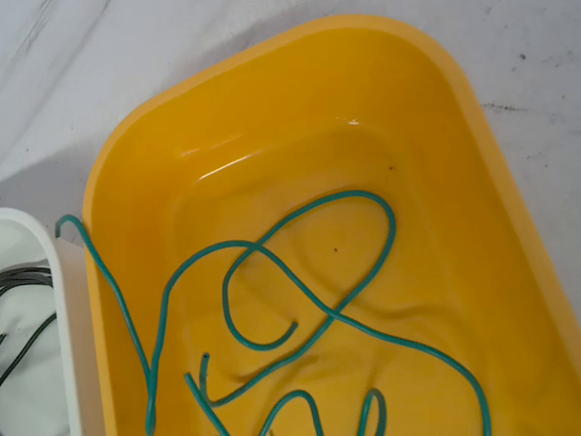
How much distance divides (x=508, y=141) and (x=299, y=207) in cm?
9.7

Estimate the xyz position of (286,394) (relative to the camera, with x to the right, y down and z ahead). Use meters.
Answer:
(-0.004, 0.081, 0.203)

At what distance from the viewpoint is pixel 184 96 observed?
0.596 feet

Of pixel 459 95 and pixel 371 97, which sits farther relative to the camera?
pixel 371 97

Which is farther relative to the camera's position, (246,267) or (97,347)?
(246,267)

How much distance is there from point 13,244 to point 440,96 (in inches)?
9.09

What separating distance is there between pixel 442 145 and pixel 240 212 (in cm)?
10.2

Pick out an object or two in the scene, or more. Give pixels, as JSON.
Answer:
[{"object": "green cables", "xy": [487, 427]}]

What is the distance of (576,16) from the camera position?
0.222 meters

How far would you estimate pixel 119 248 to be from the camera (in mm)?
188

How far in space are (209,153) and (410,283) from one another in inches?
4.64

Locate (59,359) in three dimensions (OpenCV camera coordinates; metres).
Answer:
(-0.145, 0.084, 0.231)

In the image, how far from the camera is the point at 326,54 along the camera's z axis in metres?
0.182

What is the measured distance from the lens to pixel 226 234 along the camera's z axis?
0.744 feet

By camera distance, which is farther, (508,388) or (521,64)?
(521,64)

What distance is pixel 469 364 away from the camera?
194 millimetres

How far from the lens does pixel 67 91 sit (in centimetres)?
27.8

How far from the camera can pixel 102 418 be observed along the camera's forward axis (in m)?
0.162
